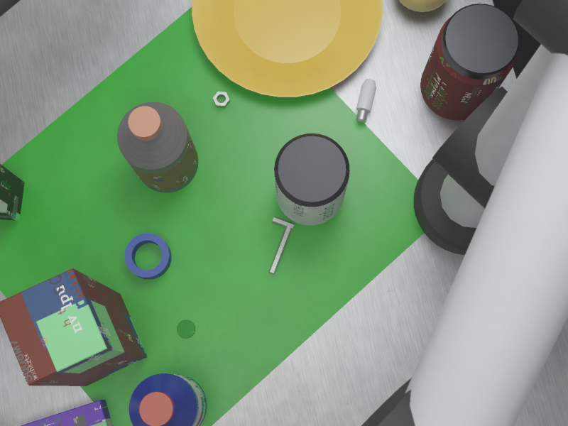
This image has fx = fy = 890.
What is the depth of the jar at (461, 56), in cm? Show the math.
True size ≈ 7.7 cm
Edges: (435, 39), (501, 83)
Size in pixels = √((501 − 435)² + (83 − 39)²) = 79 px
Depth = focal length × true size / size in pixels = 890 × 7.7 / 79 = 86.7 cm
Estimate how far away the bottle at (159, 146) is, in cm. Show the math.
True size ≈ 6.6 cm
Edges: (131, 166), (187, 128)
Size in pixels = √((187 − 131)² + (166 − 128)²) = 68 px
Depth = focal length × true size / size in pixels = 890 × 6.6 / 68 = 86.4 cm
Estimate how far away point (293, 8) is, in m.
1.010
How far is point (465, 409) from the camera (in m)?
0.513
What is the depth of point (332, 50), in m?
0.996
